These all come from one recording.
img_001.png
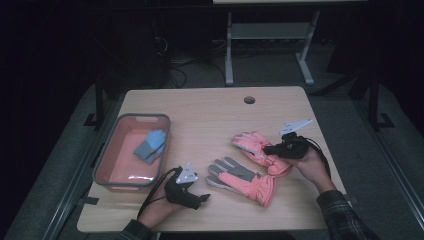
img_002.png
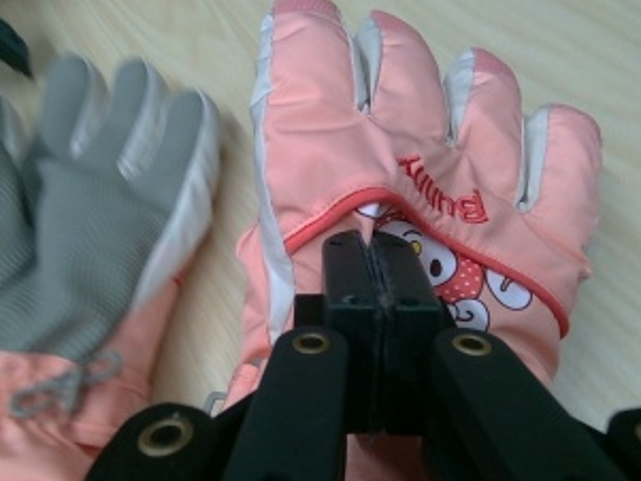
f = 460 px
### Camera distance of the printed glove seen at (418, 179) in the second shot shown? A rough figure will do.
The depth is 113 millimeters.

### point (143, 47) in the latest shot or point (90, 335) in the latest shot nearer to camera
Pretty sure it's point (90, 335) in the latest shot.

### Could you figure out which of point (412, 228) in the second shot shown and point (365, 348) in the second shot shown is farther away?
Point (412, 228) in the second shot shown.

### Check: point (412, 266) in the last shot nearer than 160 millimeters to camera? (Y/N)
Y.

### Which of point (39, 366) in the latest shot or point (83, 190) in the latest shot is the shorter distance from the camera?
The closer one is point (39, 366) in the latest shot.

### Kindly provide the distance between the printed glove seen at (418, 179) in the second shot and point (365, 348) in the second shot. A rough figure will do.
That's roughly 51 millimeters.

